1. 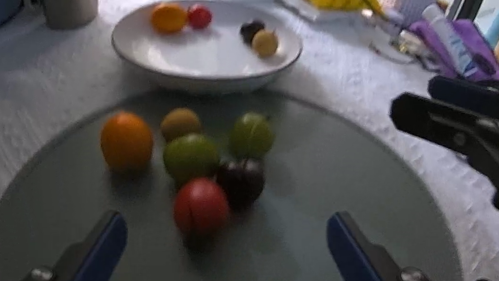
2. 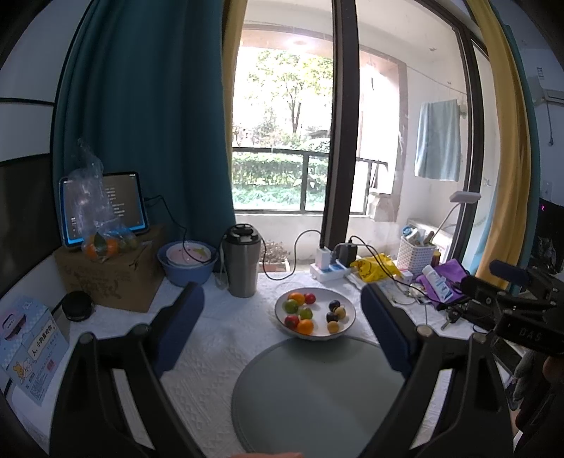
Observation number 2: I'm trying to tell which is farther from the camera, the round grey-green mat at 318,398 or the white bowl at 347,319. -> the white bowl
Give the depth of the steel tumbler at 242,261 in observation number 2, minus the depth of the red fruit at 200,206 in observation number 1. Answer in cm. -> 34.3 cm
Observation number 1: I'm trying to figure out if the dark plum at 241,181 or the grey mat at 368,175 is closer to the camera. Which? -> the dark plum
